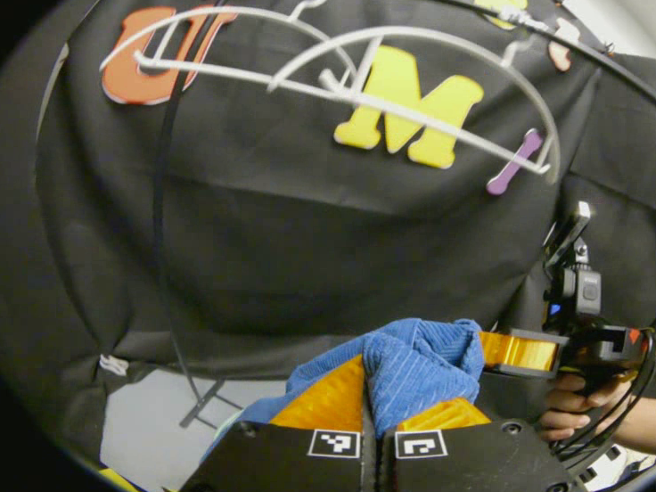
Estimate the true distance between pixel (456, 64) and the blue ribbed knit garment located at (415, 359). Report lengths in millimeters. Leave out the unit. 748
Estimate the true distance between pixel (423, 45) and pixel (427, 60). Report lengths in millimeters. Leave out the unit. 47
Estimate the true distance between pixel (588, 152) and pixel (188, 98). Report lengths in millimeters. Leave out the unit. 1198
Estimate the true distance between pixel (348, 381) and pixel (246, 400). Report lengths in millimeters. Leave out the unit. 955
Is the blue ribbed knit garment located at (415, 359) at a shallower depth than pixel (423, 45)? Yes
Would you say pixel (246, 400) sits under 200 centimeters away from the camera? Yes
